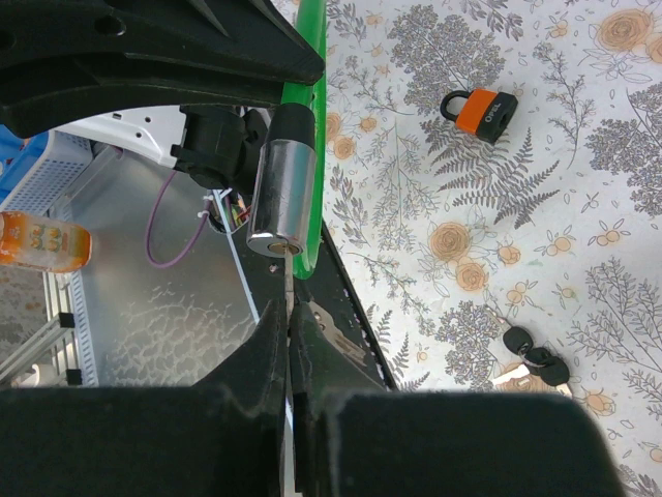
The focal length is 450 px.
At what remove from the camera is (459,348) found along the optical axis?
434mm

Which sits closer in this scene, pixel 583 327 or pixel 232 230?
pixel 583 327

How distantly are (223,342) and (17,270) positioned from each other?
6.709 ft

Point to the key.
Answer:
(288, 280)

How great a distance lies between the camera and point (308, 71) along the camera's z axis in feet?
0.579

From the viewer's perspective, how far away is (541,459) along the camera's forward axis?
3.1cm

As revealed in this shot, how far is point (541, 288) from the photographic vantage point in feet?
1.345

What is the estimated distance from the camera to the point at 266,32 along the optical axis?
0.174 metres

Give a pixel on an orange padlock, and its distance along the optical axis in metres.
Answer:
[480, 113], 0.445 metres

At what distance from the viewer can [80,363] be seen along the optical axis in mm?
728

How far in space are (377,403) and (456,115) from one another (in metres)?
0.478

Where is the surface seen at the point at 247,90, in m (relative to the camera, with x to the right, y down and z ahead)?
(-0.035, -0.065, 0.183)

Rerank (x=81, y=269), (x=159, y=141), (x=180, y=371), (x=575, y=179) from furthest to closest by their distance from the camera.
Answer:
1. (x=81, y=269)
2. (x=180, y=371)
3. (x=159, y=141)
4. (x=575, y=179)

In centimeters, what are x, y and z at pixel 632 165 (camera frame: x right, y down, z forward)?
(25.2, -7.0, 39.5)

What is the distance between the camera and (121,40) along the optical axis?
15.0 centimetres

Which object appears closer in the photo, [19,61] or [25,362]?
[19,61]

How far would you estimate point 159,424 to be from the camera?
0.031 meters

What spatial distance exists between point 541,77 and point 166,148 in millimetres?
378

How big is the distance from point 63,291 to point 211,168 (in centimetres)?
52.1
